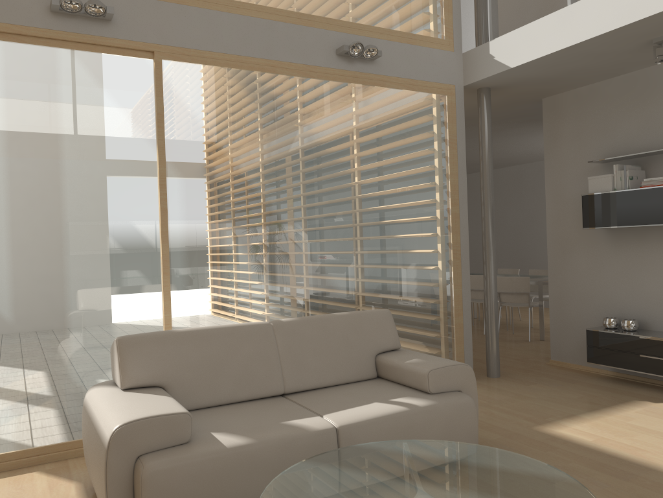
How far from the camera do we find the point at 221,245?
413 cm

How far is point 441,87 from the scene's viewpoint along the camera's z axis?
202 inches

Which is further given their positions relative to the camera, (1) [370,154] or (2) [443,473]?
(1) [370,154]

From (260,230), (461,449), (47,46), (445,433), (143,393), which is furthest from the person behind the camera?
(260,230)

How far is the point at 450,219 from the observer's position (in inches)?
204

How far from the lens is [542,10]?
229 inches

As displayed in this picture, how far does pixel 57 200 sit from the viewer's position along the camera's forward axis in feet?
11.9

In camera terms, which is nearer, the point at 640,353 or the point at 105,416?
the point at 105,416

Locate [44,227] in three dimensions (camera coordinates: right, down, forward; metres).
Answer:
(-1.79, -0.14, 3.60)

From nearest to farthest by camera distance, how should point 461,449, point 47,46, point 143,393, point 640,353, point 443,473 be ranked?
point 443,473 → point 461,449 → point 143,393 → point 47,46 → point 640,353

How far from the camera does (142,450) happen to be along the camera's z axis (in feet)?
8.09

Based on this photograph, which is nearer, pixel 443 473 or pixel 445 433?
pixel 443 473

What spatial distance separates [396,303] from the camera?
4873mm

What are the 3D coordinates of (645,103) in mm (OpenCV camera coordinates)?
(2682, -1243, 4909)

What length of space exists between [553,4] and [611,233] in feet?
7.68

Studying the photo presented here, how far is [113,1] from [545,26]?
317 centimetres

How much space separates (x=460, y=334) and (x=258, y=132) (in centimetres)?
255

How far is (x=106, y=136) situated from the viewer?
3.78 metres

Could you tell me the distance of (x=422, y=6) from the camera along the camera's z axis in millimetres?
5048

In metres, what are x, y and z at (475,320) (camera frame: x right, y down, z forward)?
(2.33, 1.15, 9.29)

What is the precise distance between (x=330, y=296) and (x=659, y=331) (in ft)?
9.26

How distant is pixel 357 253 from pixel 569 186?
2.38m

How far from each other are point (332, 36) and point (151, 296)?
2.46 metres
